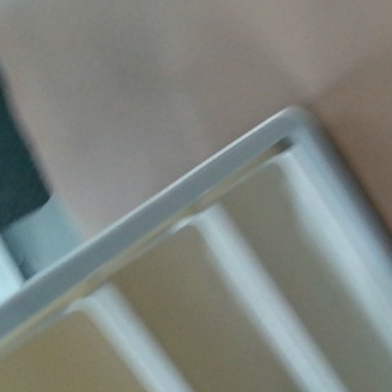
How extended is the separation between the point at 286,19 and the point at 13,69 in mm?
405

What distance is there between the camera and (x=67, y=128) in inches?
23.21

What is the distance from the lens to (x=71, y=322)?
24.2 cm

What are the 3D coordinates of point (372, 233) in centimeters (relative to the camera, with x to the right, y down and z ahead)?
(10.2, 2.1, 30.7)

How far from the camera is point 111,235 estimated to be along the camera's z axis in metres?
0.242

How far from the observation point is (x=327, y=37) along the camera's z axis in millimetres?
284

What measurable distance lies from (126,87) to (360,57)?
9.12 inches

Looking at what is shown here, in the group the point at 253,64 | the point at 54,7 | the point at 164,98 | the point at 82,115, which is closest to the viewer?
the point at 253,64

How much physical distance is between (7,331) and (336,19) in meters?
0.209

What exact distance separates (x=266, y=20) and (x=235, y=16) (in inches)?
0.97

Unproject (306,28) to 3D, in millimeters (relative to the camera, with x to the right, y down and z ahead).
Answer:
(59, -89, 293)

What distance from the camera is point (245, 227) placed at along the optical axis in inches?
11.47

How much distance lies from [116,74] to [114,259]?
0.839 feet

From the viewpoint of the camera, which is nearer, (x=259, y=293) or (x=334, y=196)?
(x=259, y=293)

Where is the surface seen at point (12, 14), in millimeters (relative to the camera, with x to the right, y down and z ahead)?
(-174, -173, 555)

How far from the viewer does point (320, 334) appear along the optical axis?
0.303 metres

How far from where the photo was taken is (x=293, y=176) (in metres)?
0.309

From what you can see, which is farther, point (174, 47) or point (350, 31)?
point (174, 47)

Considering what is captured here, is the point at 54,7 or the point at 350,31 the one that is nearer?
the point at 350,31

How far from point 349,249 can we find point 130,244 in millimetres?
133

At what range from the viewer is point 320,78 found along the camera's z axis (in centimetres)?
30.1

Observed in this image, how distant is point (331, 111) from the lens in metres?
0.306

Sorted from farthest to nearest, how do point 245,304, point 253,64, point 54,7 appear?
1. point 54,7
2. point 253,64
3. point 245,304
